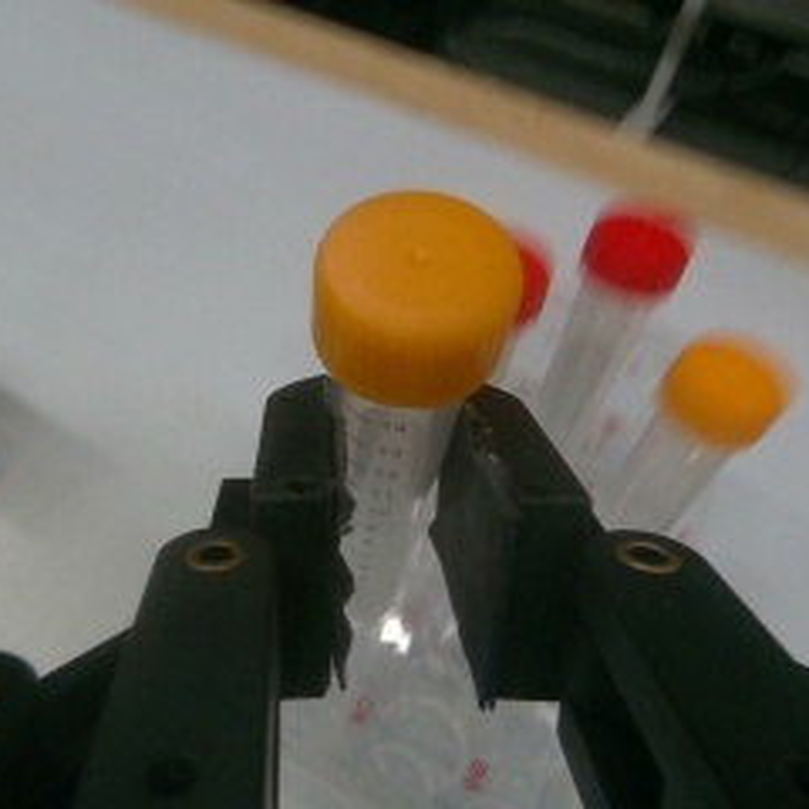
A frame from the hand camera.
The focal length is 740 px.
the orange cap located at (419, 261) est. width - 16 mm
estimated 3D distance, the orange cap located at (419, 261) to the orange-capped tube located at (726, 385) - 102 mm
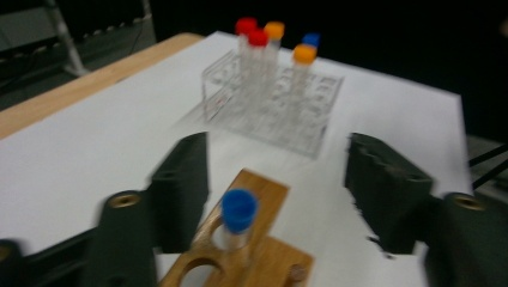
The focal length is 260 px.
the blue cap located at (239, 199) est. width - 14 mm
